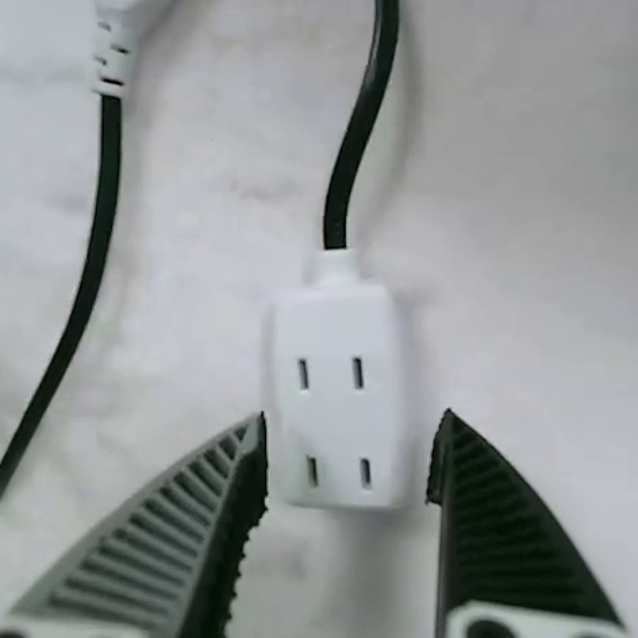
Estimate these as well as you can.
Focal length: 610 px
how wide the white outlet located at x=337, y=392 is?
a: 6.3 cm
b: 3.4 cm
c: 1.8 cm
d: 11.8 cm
b
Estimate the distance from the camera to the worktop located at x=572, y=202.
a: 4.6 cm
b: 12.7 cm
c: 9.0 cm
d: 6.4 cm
b
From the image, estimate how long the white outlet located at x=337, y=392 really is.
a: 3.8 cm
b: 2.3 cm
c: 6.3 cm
c
